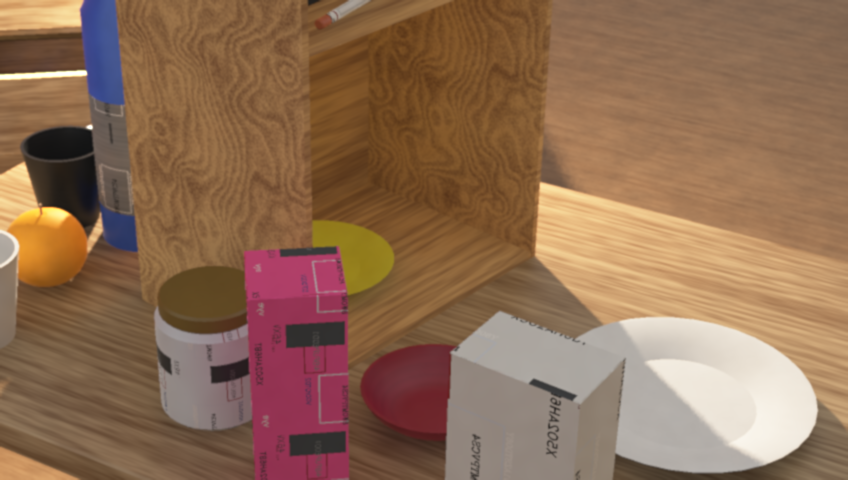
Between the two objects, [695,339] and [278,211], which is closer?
[278,211]

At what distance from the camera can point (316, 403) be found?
39.59 inches

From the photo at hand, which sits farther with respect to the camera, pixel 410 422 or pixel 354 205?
pixel 354 205

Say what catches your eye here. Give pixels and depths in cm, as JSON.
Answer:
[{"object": "cup", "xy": [64, 176], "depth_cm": 137.1}, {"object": "plate", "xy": [704, 395], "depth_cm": 118.5}]

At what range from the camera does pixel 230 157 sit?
1136 mm

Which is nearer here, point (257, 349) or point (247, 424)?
point (257, 349)

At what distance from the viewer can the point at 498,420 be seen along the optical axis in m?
0.943

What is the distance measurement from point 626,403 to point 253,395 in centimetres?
33.8

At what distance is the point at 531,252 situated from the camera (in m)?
1.379

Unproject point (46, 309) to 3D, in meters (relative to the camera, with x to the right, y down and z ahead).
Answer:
(-0.340, 0.063, 1.286)

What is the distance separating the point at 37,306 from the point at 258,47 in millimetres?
380

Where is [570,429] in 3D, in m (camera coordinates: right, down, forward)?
(0.093, 0.121, 0.910)

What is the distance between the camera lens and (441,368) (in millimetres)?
1195

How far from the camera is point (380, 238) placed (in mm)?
1366

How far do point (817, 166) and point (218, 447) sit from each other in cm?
211.1

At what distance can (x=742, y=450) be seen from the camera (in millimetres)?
1112

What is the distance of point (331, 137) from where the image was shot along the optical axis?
1429 millimetres

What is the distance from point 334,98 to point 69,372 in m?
0.389
